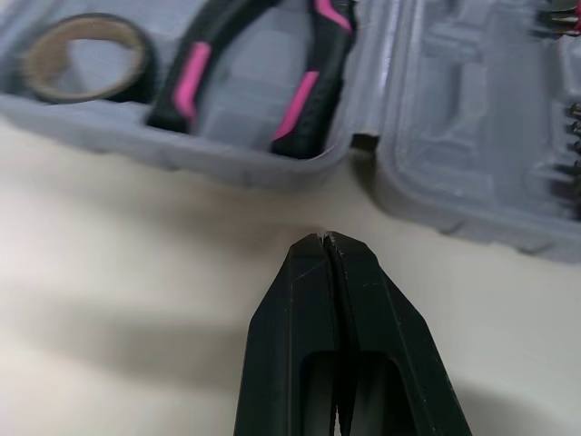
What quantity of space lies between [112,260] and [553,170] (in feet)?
0.463

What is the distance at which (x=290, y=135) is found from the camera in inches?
4.23

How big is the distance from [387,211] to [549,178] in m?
0.055

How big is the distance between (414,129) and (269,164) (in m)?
0.051

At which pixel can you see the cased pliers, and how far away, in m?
[326, 68], 0.117 m

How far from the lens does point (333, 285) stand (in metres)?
0.072

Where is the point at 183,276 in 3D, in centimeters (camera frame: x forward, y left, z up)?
(10.3, 3.1, -1.8)

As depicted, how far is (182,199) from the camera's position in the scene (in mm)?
112

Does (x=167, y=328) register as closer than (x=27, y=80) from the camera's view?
Yes

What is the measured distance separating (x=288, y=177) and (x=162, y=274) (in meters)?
0.046

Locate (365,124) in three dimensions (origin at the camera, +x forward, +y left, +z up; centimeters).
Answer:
(10.5, -2.2, 2.7)

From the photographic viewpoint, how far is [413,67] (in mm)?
118

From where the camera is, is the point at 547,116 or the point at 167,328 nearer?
the point at 167,328

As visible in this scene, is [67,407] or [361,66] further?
[361,66]

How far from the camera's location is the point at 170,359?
94 mm

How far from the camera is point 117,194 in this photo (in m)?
0.112

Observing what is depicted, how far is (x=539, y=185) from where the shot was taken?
0.367 feet

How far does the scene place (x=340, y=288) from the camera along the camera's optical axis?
2.73 inches
